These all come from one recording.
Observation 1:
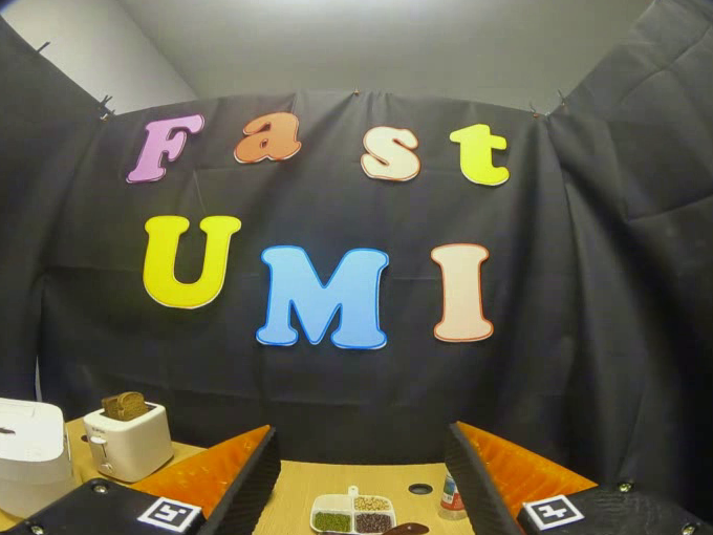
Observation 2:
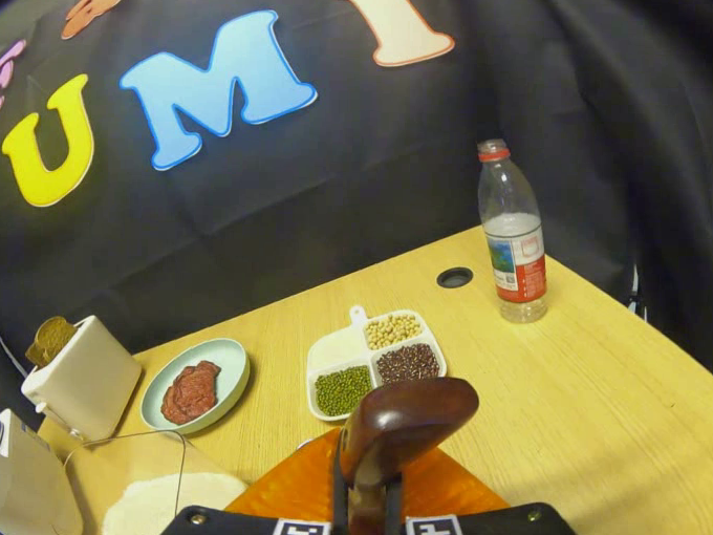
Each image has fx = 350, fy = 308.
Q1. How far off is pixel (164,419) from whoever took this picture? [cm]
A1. 37.9 centimeters.

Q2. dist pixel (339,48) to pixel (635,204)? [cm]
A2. 64.2 centimeters.

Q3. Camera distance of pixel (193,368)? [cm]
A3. 46.0 centimeters.

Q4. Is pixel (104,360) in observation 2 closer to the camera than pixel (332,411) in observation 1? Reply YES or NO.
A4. YES.

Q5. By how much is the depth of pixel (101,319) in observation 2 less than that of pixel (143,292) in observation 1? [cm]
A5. 21.6 centimeters.

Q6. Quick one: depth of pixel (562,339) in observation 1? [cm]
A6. 78.0 centimeters.

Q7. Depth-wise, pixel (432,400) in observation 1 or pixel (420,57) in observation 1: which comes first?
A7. Pixel (432,400) in observation 1.

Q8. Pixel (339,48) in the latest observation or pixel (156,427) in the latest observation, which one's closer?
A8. Pixel (156,427) in the latest observation.

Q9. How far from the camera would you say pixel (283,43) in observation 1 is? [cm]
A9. 191.7 centimeters.

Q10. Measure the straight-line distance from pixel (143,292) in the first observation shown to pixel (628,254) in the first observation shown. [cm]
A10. 139.8 centimeters.

